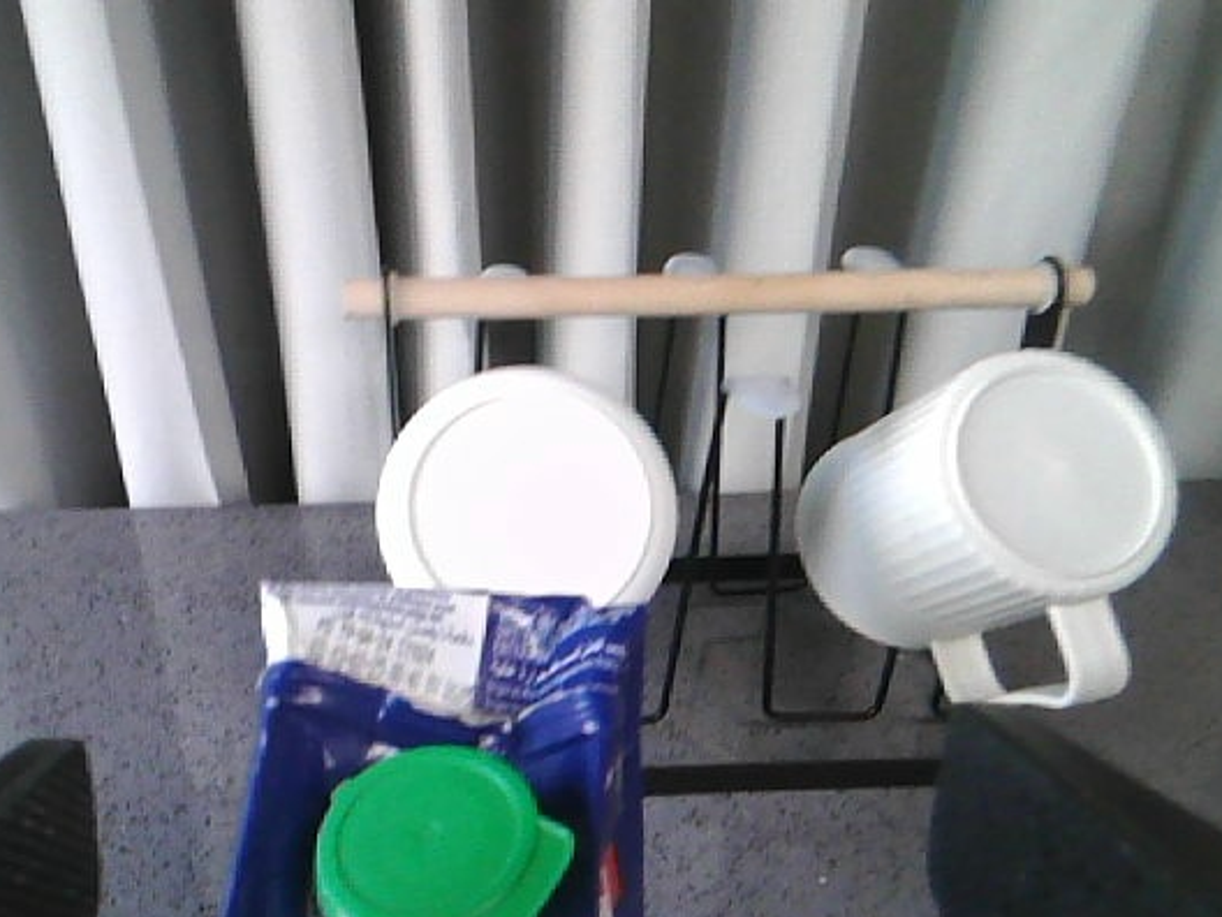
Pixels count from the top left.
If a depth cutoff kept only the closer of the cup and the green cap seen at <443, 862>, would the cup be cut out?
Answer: Yes.
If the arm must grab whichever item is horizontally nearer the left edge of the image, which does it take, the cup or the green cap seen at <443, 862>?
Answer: The green cap.
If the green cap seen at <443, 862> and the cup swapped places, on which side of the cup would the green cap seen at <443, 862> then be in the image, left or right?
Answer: Right.
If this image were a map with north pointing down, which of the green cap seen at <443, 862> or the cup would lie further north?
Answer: The green cap.
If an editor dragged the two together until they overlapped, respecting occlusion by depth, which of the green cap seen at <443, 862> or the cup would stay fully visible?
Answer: The green cap.
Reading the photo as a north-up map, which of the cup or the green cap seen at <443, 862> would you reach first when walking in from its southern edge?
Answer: The green cap.
